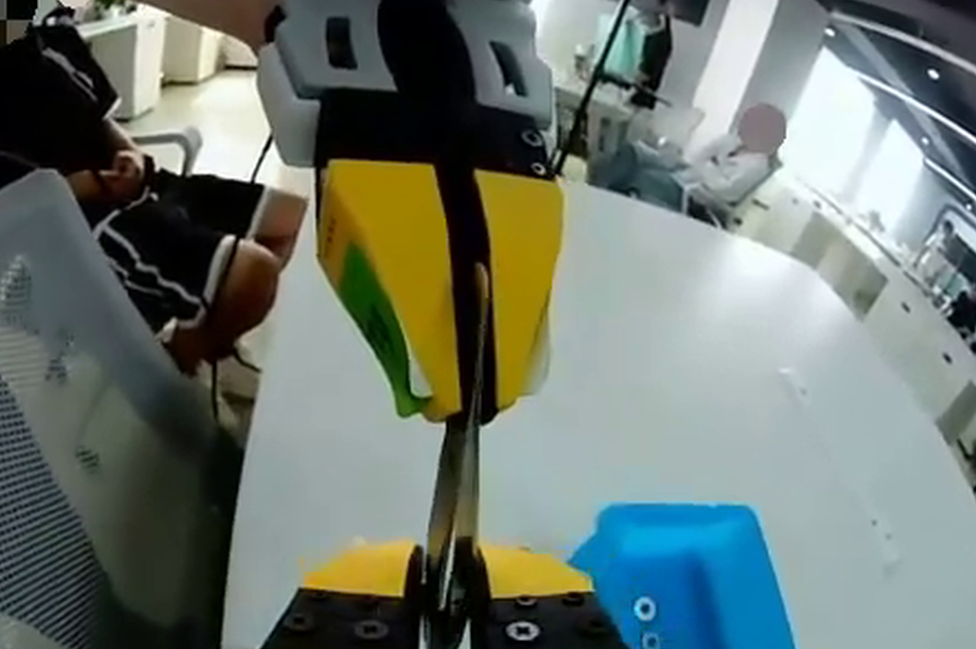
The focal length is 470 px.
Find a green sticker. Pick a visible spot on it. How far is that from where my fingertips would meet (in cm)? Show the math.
Where the fingertips would meet: at (462, 550), depth ≈ 12.5 cm
Green sticker: at (365, 301), depth ≈ 8.0 cm
Ahead = object depth - fingertip depth = 8.0 - 12.5 = -4.5 cm
Right of the fingertips ≈ -1.8 cm
Down from the fingertips ≈ -6.8 cm
Distance = sqrt(ahead^2 + right^2 + down^2) = sqrt((-4.5)^2 + (-1.8)^2 + (-6.8)^2) = 8.4 cm
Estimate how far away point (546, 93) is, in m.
0.106
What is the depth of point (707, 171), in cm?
182.5
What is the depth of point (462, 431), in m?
0.079
